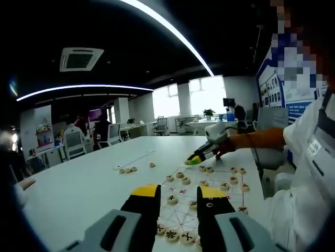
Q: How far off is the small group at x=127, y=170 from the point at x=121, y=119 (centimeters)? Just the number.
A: 644.2
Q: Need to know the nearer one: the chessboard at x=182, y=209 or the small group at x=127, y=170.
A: chessboard
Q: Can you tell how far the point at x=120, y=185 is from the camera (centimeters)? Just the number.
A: 32.9
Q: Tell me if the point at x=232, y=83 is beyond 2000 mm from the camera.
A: yep
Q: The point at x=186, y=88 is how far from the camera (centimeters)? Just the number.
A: 484.6
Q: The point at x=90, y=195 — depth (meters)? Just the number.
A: 0.246
